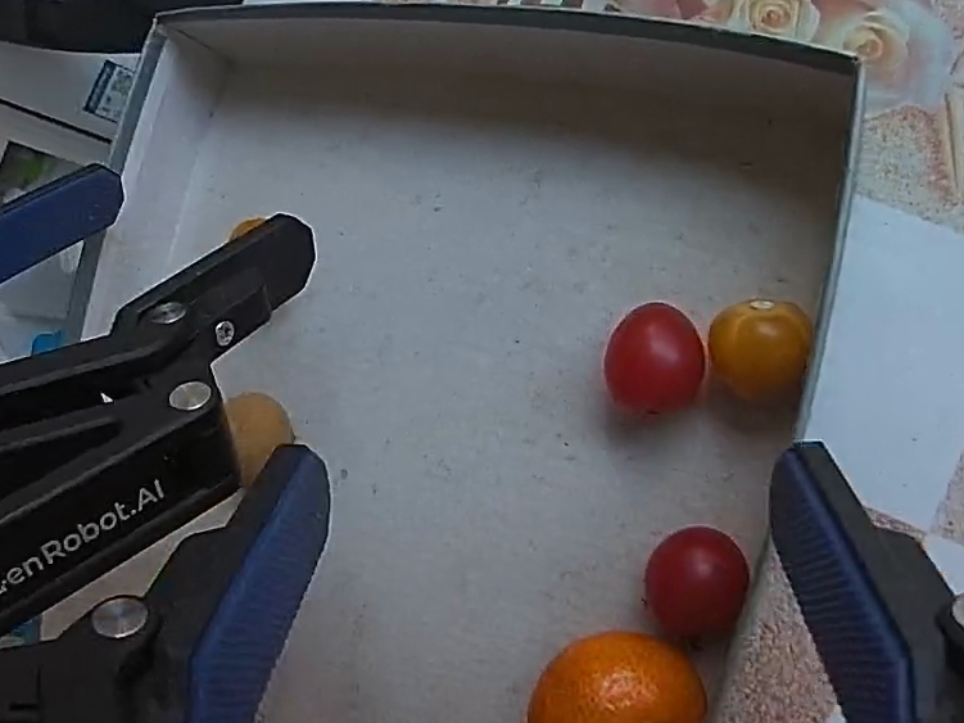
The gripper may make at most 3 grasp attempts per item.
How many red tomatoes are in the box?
There are two red tomatoes.
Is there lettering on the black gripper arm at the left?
Yes, there is.
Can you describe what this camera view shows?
A shallow, pale box holds small round produce, including red tomatoes, a yellow-orange one and an orange citrus fruit. Black gripper parts with blue pads reach in from the left and the lower corners. Outside the box there is a surface with a rose print and some white paper-like pieces.
Would a 5 cm slot accommodate the red tomato at <654, 357> widthwise? Reply YES or NO.
YES
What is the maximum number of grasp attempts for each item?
3 attempts
Could a parallel gripper set to 5 cm close around the yellow tomato at <760, 347>? Reply YES or NO.
YES
